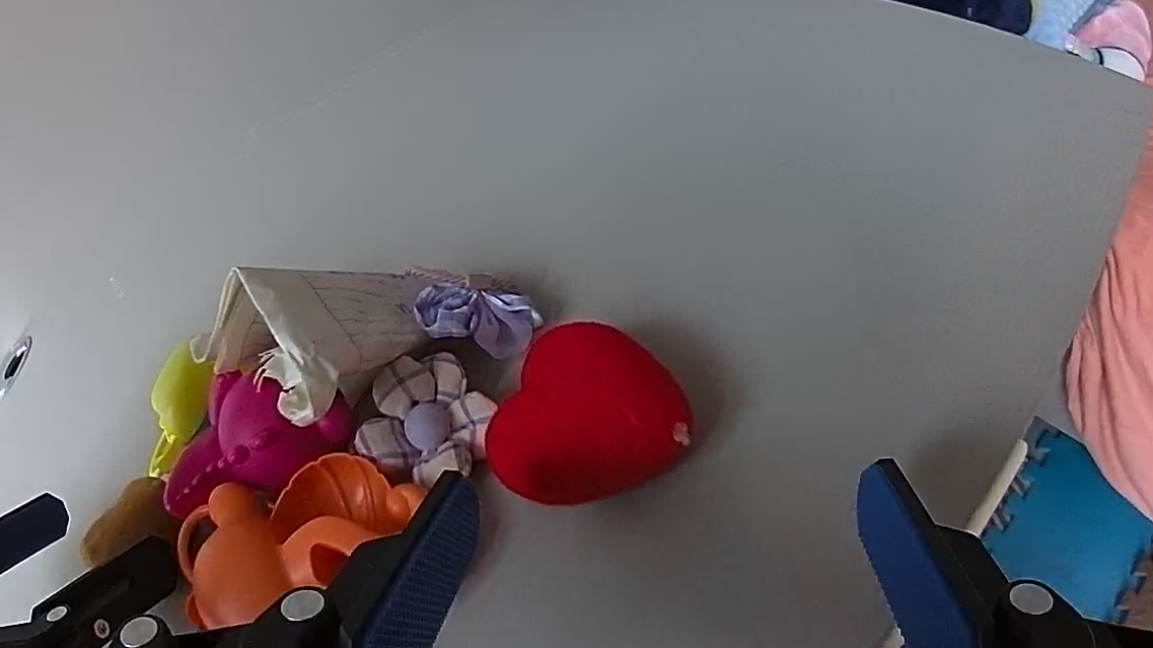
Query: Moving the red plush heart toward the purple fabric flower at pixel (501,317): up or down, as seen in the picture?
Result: Up
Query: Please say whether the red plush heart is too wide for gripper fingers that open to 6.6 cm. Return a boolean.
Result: False
